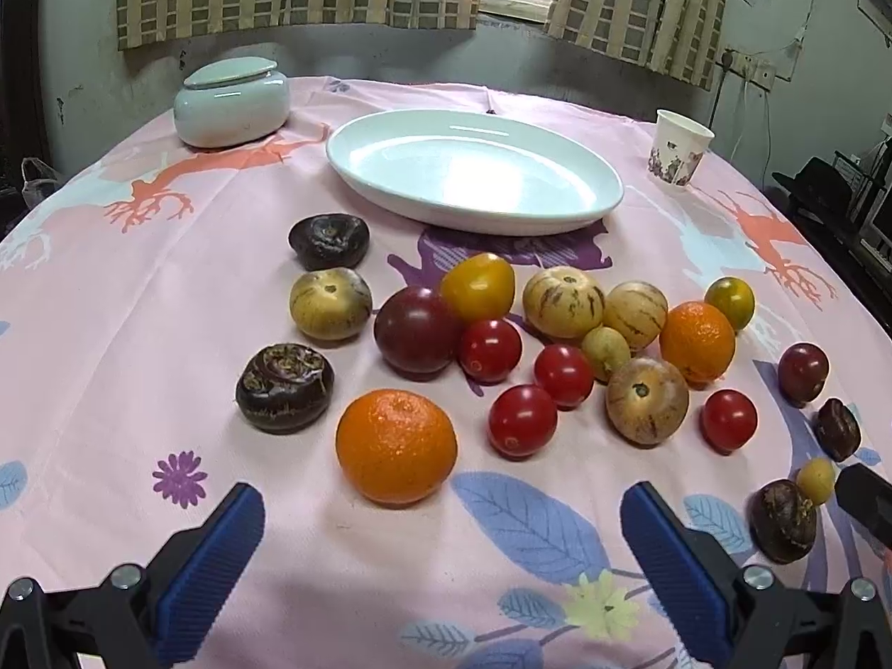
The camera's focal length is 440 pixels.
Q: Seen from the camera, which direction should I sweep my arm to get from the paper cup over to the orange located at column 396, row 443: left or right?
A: left
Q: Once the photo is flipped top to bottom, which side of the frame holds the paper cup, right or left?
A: right
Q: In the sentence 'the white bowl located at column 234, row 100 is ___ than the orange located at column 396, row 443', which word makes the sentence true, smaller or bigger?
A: bigger
